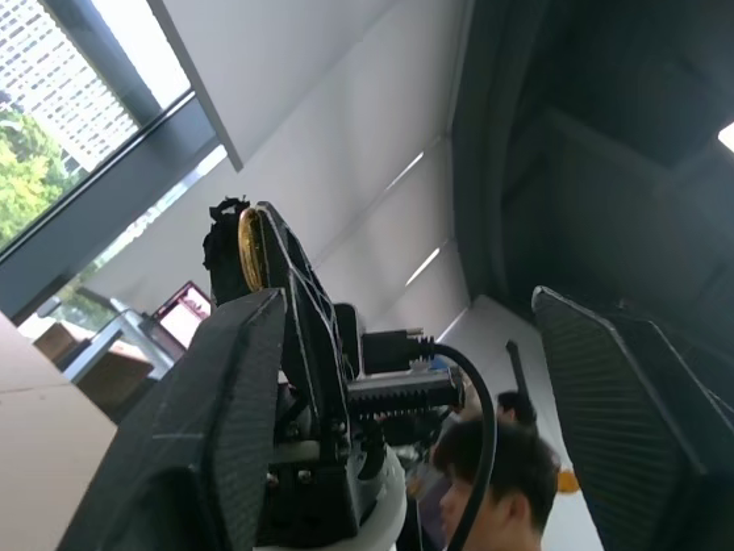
camera proximity pixel x=308, y=506 vs pixel x=38, y=367: pixel x=308, y=506
lens-to-pixel x=563, y=325 distance: 3.6 inches
straight-line distance pixel x=563, y=325 to pixel x=38, y=367: 28.7 inches
estimated depth of pixel x=213, y=99: 52.4 inches
depth reading for pixel x=522, y=524: 33.8 inches
spatial distance pixel x=522, y=524 to pixel x=213, y=99: 46.5 inches
pixel x=586, y=474 depth value: 3.3 inches
sensor-to-pixel x=90, y=96 distance: 67.0 inches
